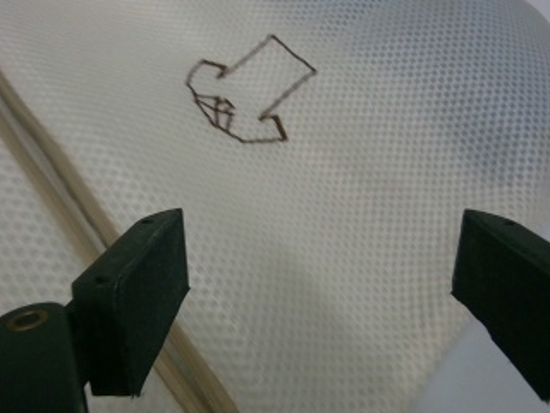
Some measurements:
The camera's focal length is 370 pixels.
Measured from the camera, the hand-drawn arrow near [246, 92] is nineteen centimetres away.
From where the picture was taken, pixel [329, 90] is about nineteen centimetres away.
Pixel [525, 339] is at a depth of seven centimetres.
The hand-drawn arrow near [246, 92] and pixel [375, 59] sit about seven centimetres from each other.
